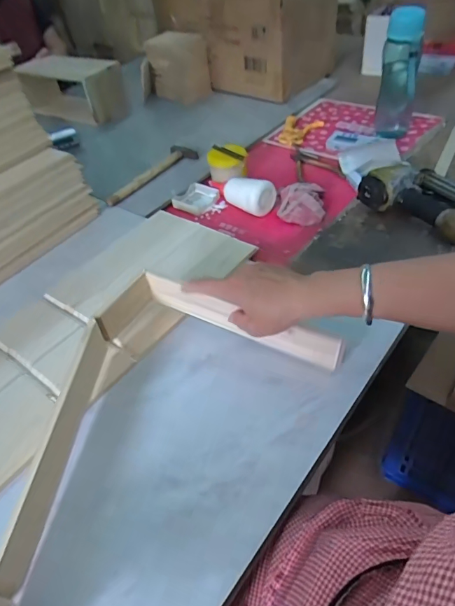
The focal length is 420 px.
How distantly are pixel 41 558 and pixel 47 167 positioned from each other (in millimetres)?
613

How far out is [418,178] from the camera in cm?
74.0

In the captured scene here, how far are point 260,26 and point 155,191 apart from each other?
0.556 meters

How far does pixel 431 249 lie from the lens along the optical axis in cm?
67.5

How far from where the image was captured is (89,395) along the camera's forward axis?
528mm

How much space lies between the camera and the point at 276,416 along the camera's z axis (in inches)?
19.23

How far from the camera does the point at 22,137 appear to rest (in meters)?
0.749

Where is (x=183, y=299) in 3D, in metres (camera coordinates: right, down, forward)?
(-0.060, -0.004, 0.565)

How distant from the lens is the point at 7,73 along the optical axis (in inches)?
27.06

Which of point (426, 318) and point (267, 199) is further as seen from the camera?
point (267, 199)

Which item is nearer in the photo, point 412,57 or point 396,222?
point 396,222

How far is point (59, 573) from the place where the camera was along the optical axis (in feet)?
1.276

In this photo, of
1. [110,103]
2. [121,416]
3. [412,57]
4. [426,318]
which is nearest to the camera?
[426,318]

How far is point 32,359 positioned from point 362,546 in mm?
460

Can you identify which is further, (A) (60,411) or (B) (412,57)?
(B) (412,57)

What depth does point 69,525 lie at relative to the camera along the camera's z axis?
1.368 feet

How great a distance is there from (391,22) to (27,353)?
0.881 m

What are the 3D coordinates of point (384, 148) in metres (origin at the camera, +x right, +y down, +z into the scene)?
(0.324, -0.319, 0.865)

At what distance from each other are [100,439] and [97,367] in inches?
4.07

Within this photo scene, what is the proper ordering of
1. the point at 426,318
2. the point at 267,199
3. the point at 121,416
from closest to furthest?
the point at 426,318
the point at 121,416
the point at 267,199

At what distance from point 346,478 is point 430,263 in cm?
86.6

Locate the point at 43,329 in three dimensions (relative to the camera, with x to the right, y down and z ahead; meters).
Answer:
(-0.270, 0.040, 0.615)

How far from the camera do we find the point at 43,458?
1.545ft
